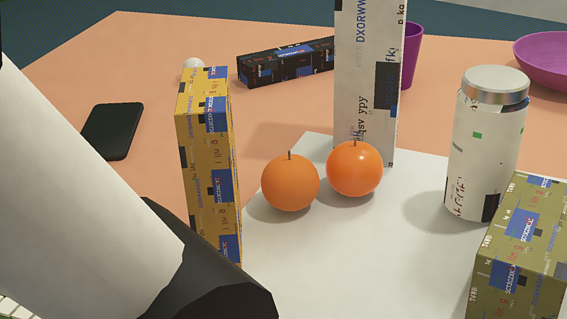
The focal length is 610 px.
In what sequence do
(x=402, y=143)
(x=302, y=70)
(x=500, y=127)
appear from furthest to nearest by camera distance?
(x=302, y=70)
(x=402, y=143)
(x=500, y=127)

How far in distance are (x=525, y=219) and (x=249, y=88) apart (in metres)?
0.487

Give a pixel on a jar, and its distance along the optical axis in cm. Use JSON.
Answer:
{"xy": [485, 140], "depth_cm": 54.5}

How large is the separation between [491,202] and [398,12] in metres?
0.204

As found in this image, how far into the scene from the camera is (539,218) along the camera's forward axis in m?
0.485

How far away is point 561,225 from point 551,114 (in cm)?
35.2

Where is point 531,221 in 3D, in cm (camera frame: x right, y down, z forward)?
(19.7, 4.9, 48.2)

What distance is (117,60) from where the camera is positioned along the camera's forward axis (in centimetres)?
98.9

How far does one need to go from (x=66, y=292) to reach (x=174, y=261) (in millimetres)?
66

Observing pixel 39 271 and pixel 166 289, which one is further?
pixel 166 289

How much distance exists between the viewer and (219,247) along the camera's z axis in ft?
1.729

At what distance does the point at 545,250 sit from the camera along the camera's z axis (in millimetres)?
453

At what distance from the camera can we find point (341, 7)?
1.983 ft

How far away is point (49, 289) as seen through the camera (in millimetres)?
280

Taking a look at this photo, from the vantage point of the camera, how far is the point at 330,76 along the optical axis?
0.907 m

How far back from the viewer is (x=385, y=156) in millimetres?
683

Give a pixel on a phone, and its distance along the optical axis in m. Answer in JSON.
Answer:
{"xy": [112, 128], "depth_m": 0.778}

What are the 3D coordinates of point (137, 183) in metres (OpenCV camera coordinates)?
(-0.164, 0.027, 0.685)

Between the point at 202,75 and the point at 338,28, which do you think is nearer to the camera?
the point at 202,75

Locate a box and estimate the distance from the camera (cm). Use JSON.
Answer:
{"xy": [209, 157], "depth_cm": 47.8}
